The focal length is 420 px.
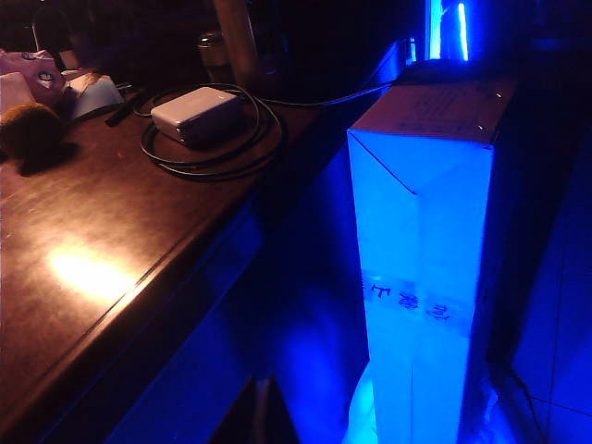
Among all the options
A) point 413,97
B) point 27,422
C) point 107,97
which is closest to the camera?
point 27,422

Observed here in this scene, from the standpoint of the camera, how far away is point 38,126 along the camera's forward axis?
48.4 cm

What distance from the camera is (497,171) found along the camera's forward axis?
1.022 feet

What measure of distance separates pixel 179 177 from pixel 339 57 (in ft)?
1.071

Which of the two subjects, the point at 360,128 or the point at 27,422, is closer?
the point at 27,422

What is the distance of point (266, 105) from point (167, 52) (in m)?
0.344

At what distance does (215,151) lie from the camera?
426mm

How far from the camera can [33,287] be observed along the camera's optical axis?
30.3 centimetres

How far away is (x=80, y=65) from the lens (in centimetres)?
71.0

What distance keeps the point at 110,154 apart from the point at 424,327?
386 mm

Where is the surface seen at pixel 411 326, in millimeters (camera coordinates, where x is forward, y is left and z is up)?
(438, -114, -109)

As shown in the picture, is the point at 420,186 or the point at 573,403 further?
the point at 573,403

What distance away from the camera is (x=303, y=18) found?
2.255ft

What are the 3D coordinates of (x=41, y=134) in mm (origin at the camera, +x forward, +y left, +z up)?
(492, 303, 100)

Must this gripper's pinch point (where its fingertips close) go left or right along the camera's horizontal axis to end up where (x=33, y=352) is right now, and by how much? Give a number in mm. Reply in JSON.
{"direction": "left", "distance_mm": 150}

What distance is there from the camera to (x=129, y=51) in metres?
0.765

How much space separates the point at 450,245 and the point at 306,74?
329 mm

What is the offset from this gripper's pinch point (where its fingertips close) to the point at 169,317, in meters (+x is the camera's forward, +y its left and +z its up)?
(0.195, 0.082, -0.030)

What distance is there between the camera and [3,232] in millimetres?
376

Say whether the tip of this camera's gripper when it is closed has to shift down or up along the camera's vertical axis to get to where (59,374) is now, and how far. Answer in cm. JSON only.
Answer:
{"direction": "down", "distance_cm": 4.9}

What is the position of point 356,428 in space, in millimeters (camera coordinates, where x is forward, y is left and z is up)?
(794, -104, -391)

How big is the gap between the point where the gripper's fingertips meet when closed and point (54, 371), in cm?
19.8

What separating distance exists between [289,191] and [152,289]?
0.568ft

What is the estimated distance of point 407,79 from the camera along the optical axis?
40.9 centimetres

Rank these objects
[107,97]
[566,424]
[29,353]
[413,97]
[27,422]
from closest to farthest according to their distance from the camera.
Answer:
[27,422], [29,353], [413,97], [107,97], [566,424]

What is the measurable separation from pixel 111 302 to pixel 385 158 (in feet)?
0.743
